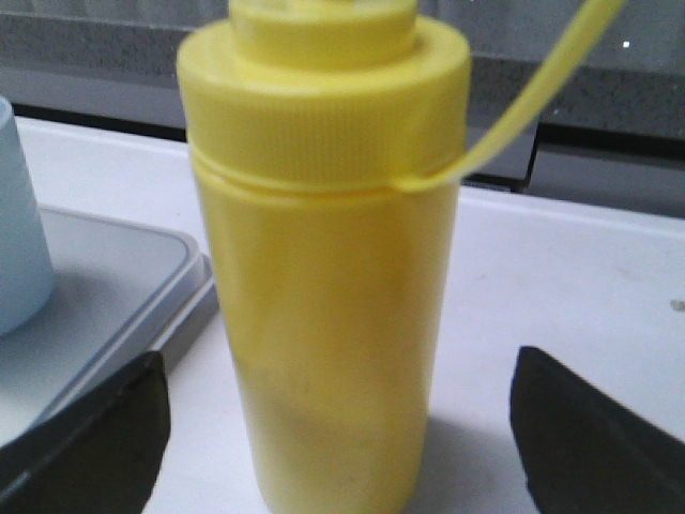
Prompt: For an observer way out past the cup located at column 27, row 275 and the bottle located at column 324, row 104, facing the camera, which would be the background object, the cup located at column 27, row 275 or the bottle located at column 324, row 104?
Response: the bottle

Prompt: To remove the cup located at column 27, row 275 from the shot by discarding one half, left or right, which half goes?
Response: left

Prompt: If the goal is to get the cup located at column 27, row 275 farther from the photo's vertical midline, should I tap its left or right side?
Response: right

